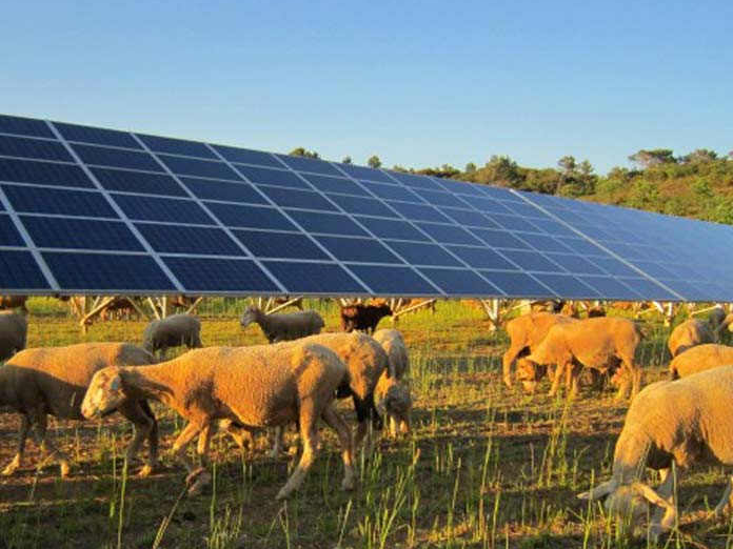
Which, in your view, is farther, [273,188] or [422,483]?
[273,188]

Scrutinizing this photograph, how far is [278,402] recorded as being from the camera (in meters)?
7.13

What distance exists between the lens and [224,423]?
9.09 meters

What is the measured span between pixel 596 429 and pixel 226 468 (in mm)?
5126

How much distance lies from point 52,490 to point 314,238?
28.1 ft

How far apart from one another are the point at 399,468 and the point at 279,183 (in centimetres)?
1153

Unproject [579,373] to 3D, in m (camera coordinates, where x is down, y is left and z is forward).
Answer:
(1.76, -3.76, 13.58)

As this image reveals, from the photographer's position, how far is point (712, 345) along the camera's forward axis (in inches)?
374

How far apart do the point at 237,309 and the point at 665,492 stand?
29.3 metres

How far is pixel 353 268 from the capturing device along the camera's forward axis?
46.1ft

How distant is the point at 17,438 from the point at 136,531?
424cm

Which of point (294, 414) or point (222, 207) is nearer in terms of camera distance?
point (294, 414)

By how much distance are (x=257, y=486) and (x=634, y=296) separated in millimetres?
13767

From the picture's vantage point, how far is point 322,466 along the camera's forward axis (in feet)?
27.0

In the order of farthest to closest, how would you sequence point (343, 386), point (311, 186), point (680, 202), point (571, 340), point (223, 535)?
1. point (680, 202)
2. point (311, 186)
3. point (571, 340)
4. point (343, 386)
5. point (223, 535)

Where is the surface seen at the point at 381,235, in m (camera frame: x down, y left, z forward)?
(-0.86, -0.33, 16.80)

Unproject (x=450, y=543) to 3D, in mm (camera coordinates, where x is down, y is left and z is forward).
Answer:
(1925, -599, 5502)

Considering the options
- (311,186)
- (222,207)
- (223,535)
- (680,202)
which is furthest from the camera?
(680,202)

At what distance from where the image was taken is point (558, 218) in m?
26.2

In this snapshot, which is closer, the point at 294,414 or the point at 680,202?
the point at 294,414

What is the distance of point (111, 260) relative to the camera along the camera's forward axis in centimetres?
1126

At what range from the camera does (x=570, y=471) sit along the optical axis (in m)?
8.15

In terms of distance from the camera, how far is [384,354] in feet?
29.3
